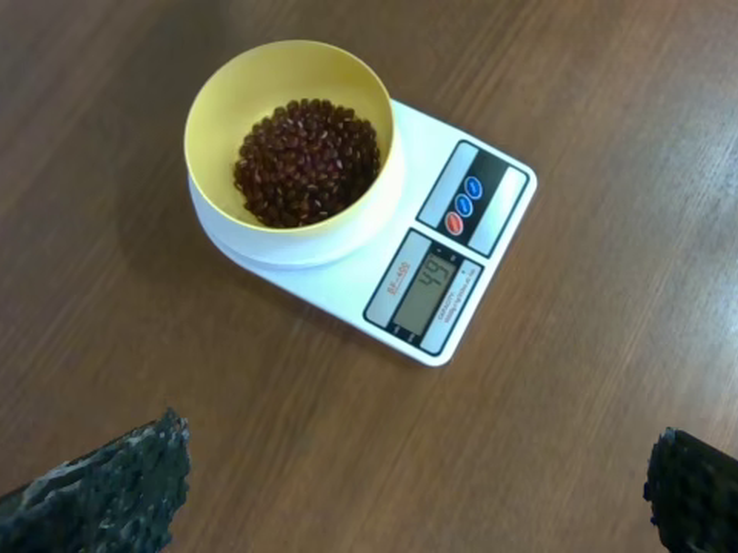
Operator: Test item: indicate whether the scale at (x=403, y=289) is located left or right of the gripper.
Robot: Left.
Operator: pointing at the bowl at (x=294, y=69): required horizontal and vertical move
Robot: Left 8 cm; up 5 cm.
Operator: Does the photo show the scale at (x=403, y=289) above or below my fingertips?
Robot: Above.
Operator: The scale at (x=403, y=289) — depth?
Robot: 32 cm.
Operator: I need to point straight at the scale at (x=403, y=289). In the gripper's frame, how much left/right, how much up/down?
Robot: Left 1 cm; down 8 cm.
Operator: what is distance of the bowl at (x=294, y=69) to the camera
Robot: 31 cm.
